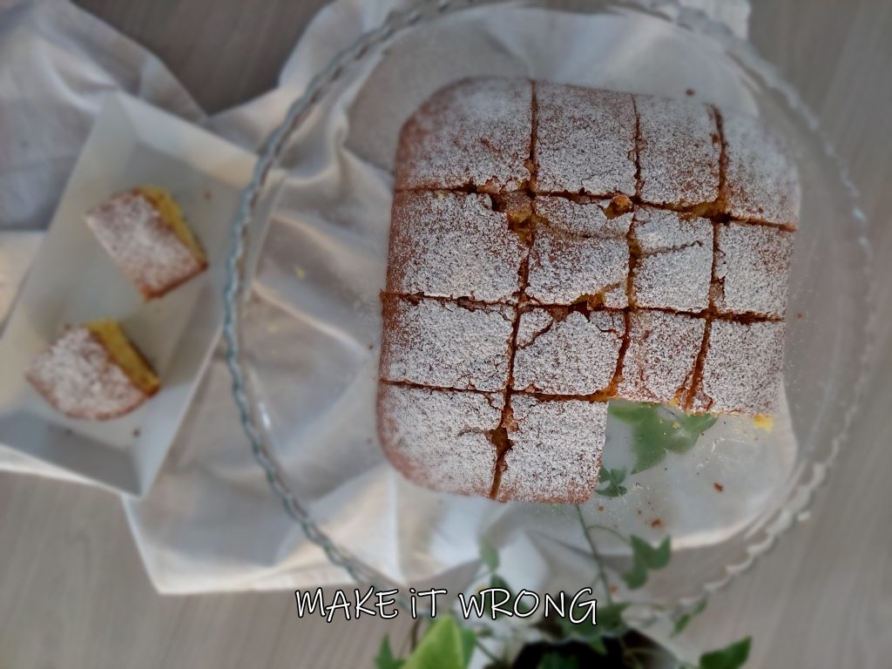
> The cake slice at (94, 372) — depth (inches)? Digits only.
23.8
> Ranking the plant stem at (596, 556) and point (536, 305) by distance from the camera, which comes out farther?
plant stem at (596, 556)
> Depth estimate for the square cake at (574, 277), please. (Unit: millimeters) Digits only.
490
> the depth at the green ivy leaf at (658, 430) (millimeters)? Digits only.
491
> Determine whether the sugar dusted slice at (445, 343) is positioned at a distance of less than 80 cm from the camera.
Yep.
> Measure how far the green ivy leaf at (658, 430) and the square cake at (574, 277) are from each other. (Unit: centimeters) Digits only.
8.4
